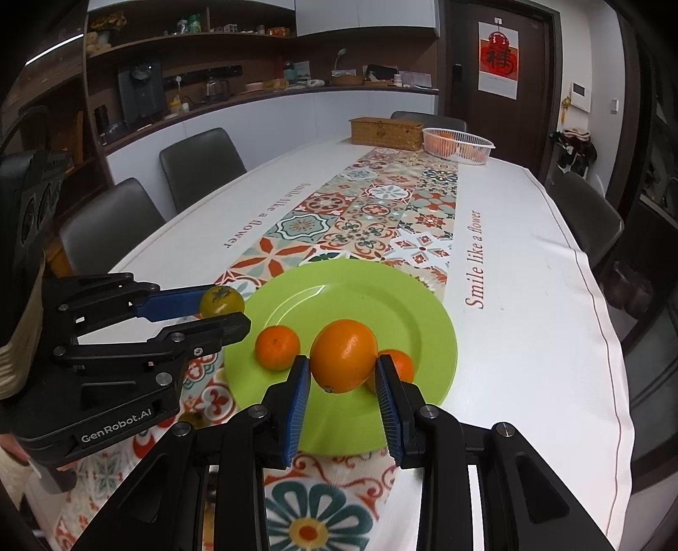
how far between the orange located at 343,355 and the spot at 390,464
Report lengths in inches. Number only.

4.9

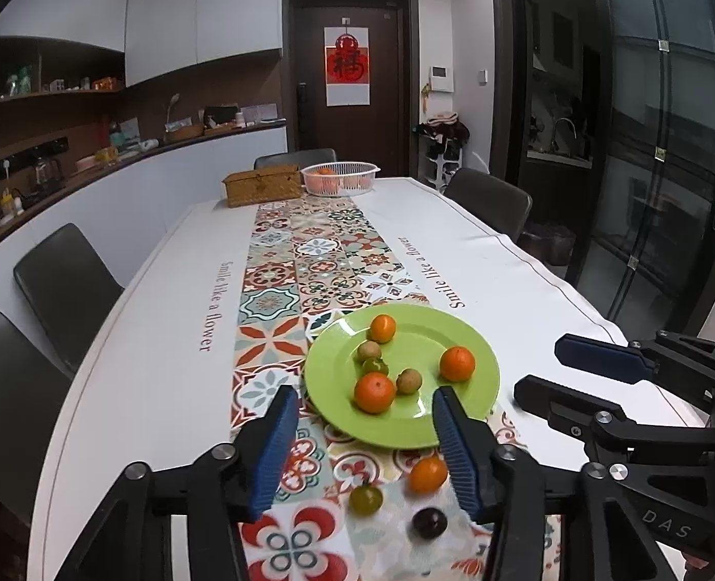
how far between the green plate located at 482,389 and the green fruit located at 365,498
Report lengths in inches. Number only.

6.7

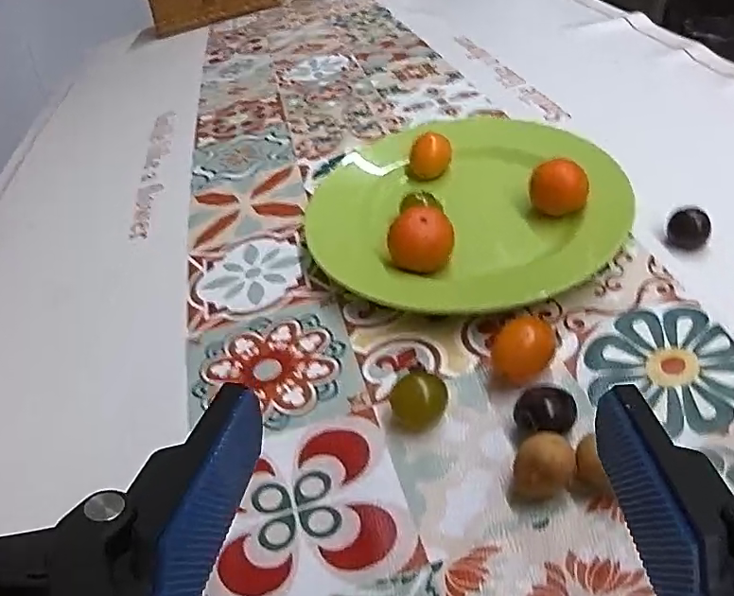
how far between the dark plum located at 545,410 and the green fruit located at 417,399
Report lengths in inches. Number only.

2.3

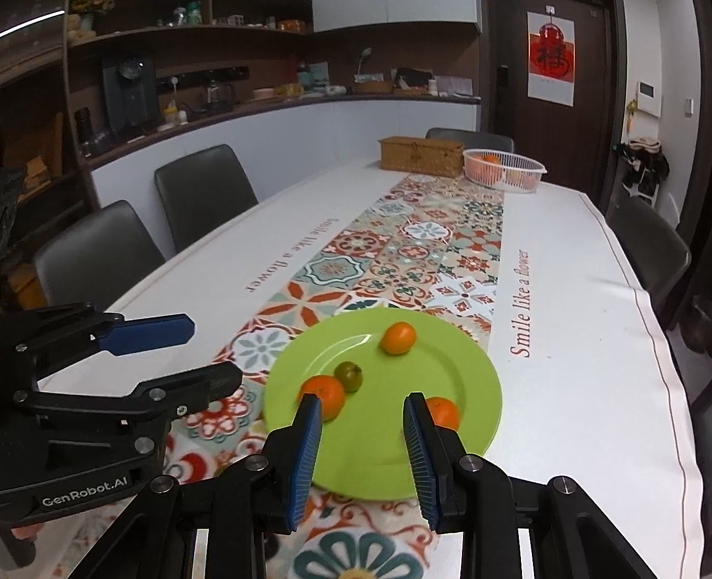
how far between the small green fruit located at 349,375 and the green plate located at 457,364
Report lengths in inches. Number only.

4.3

